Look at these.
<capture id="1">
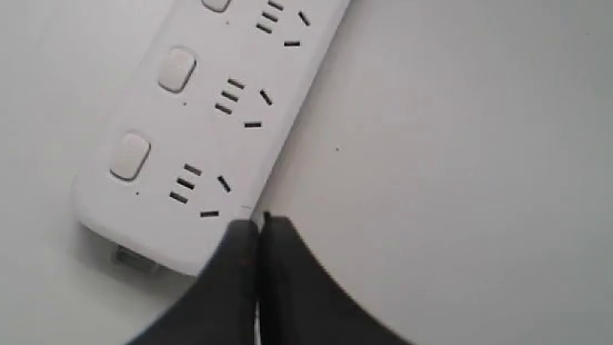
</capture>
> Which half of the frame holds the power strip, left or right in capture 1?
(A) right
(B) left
B
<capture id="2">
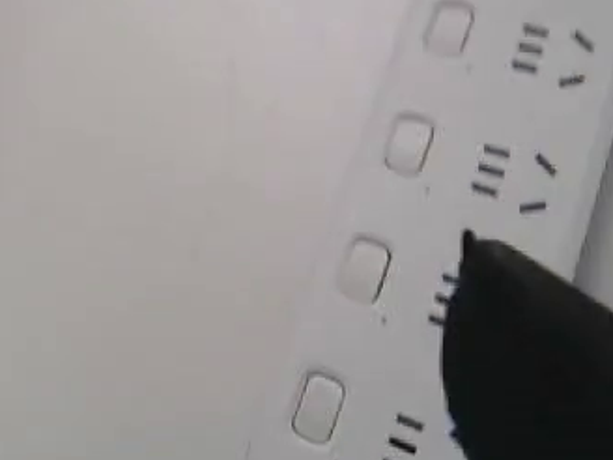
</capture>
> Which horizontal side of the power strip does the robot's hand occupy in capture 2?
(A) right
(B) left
B
